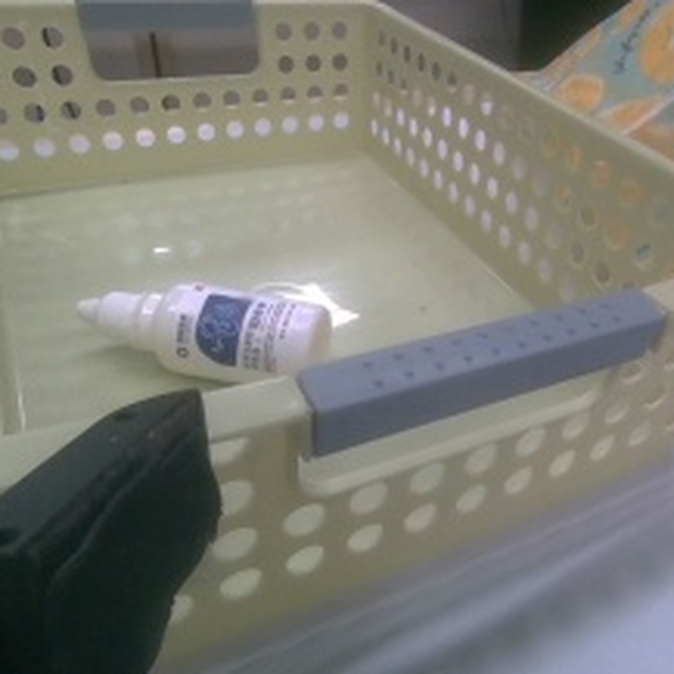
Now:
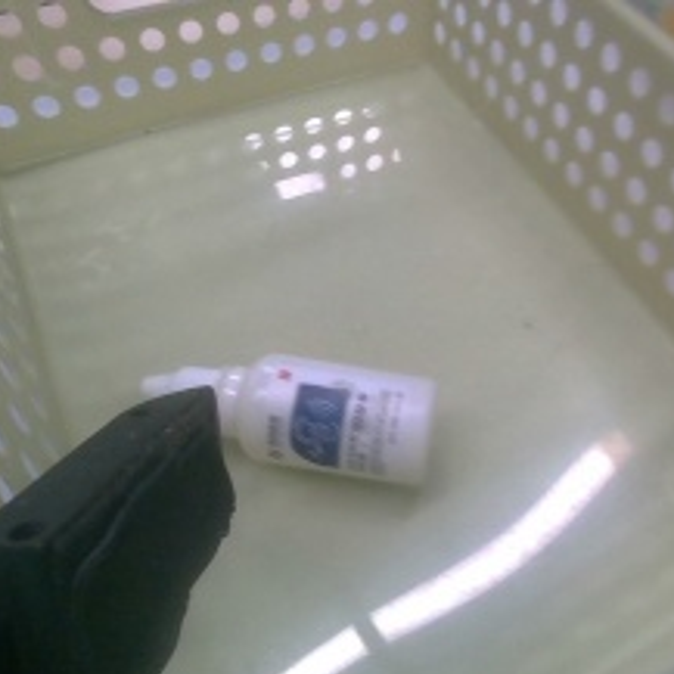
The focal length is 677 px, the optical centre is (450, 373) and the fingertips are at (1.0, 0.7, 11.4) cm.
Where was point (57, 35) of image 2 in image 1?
[64, 93]
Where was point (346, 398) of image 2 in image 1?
[247, 305]
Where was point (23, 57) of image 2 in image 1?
[33, 105]
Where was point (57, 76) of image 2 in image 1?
[57, 124]
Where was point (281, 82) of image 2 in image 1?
[241, 155]
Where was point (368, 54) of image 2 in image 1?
[315, 141]
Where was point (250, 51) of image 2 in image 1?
[218, 125]
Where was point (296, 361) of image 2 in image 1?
[211, 285]
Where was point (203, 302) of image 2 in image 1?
[146, 284]
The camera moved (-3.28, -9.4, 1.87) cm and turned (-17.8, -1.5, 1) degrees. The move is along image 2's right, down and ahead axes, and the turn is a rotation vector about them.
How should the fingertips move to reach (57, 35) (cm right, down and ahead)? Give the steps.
In image 1: (64, 93)
Lens distortion: small
With the camera's turn undone = (64, 93) rotated by (17.8, 1.5, -1) degrees = (3, -184)
Shift in y = -184 - 35 = -219 px
Pixels from centre = -184 - 373 = -557 px
Depth = (focal length × move down - pixels from centre × move ahead) / shift = (677 × (-9.4) - (-557) × 1.87) / (-219) = (-6363.8 - (-1041.59)) / (-219) = -5322.21 / (-219) = 24.3 cm
Right of the camera ≈ -14.3 cm
Down from the camera ≈ -12.3 cm
From the fingertips = (right, down, depth) - fingertips = (-14.3, -12.3, 24.3) - (1.0, 0.7, 11.4) = (-15.3, -13.0, 12.9) cm
Between the fingers? no
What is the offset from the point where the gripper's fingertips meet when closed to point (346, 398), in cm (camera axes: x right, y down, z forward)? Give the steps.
In image 1: (247, 305)
Lens distortion: small
With the camera's turn undone = (247, 305) rotated by (17.8, 1.5, -1) degrees = (247, 83)
Shift in y = 83 - 398 = -315 px
Pixels from centre = 83 - 373 = -290 px
Depth = (focal length × move down - pixels from centre × move ahead) / shift = (677 × (-9.4) - (-290) × 1.87) / (-315) = (-6363.8 - (-542.3)) / (-315) = -5821.5 / (-315) = 18.5 cm
Right of the camera = (x - centre x) × depth / focal length = (346 - 450) × 18.5 / 677 = -2.8 cm
Down from the camera = (y - centre y) × depth / focal length = (398 - 373) × 18.5 / 677 = 0.7 cm
From the fingertips = (right, down, depth) - fingertips = (-2.8, 0.7, 18.5) - (1.0, 0.7, 11.4) = (-3.8, 0.0, 7.1) cm
Between the fingers? no
